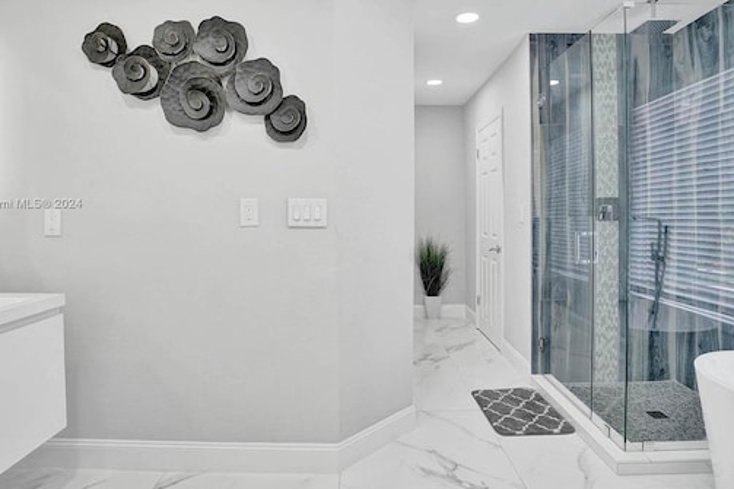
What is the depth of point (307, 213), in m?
2.32
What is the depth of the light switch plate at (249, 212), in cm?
233.2
